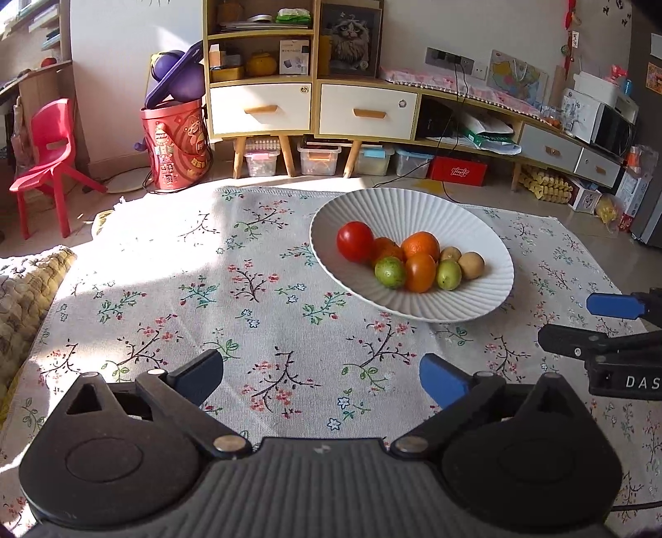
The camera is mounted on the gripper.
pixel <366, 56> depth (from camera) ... 102 cm
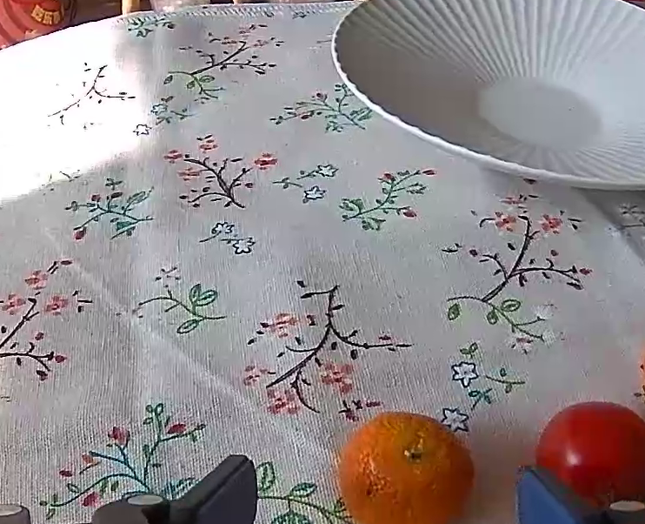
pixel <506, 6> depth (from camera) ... 35 cm
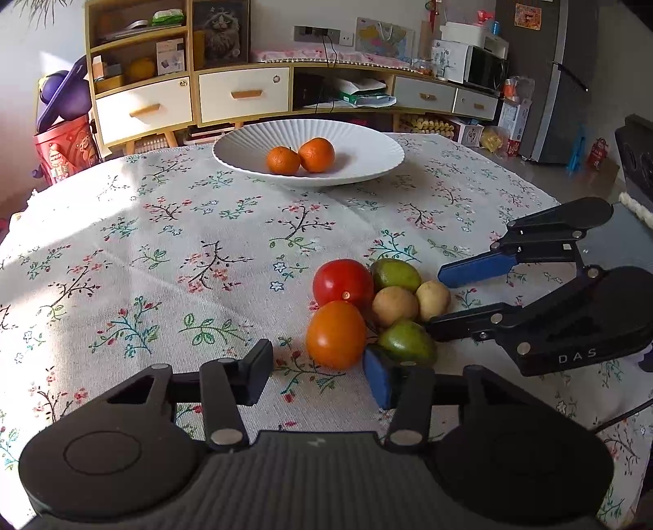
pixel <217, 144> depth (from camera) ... 30 cm
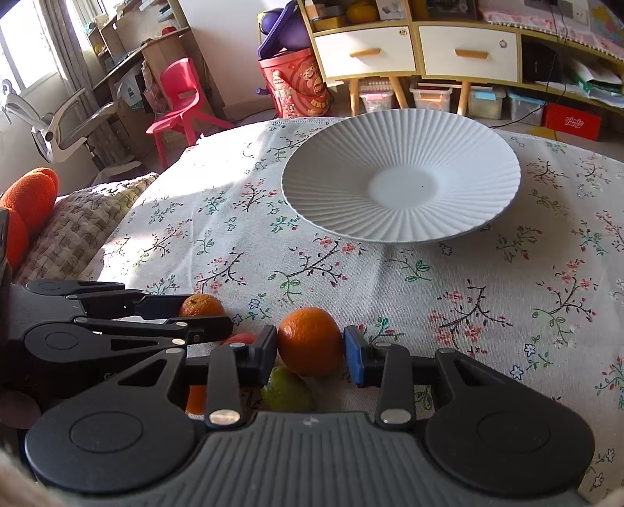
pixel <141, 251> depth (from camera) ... 31 cm
